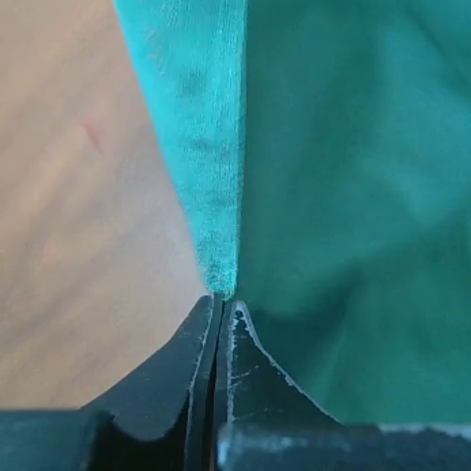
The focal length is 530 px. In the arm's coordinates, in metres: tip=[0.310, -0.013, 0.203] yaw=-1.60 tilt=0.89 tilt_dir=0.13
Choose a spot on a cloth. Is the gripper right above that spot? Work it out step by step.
Cloth: at (448, 225)
Where the gripper would land: (290, 273)
Error right in the image ≈ 0.093 m
Error up in the image ≈ 0.029 m
Image right, in the arm's axes = (cos(yaw), sin(yaw)) = (cos(-1.60), sin(-1.60)) = (-0.029, -1.000)
Image up, in the arm's axes = (-sin(yaw), cos(yaw)) = (1.000, -0.029)
Move = error right · image right + error up · image up = 0.093 · (-0.029, -1.000) + 0.029 · (1.000, -0.029) = (0.026, -0.094) m
Goal = tip + move = (0.310, -0.013) + (0.026, -0.094) = (0.336, -0.107) m
Distance to move = √(0.026² + (-0.094)²) = 0.098 m
Lined up (within 0.02 m)? 0.098 ≥ 0.02, so no
